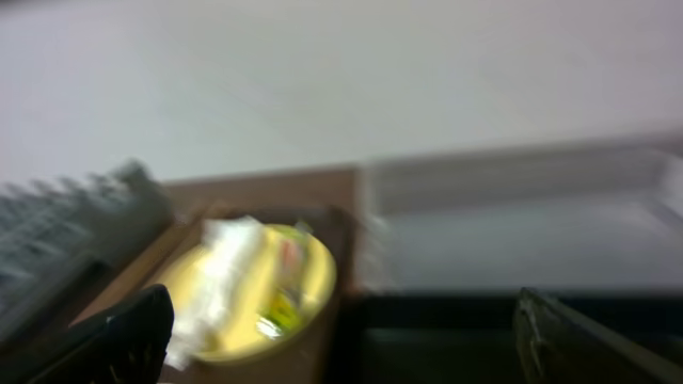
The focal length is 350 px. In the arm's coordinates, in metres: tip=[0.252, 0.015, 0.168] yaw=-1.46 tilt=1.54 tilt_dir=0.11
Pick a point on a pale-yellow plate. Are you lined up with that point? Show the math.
Pale-yellow plate: at (240, 342)
Spot straight below the gripper: below the image
Error right in the image ≈ -0.125 m
Error up in the image ≈ 0.147 m
Image right, in the arm's axes = (cos(yaw), sin(yaw)) = (cos(-1.46), sin(-1.46)) = (0.111, -0.994)
Image up, in the arm's axes = (-sin(yaw), cos(yaw)) = (0.994, 0.111)
Move = error right · image right + error up · image up = -0.125 · (0.111, -0.994) + 0.147 · (0.994, 0.111) = (0.132, 0.141) m
Goal = tip + move = (0.252, 0.015) + (0.132, 0.141) = (0.384, 0.156) m
Length of the move = √(0.132² + 0.141²) = 0.193 m
Lined up (within 0.02 m)? 0.193 ≥ 0.02, so no
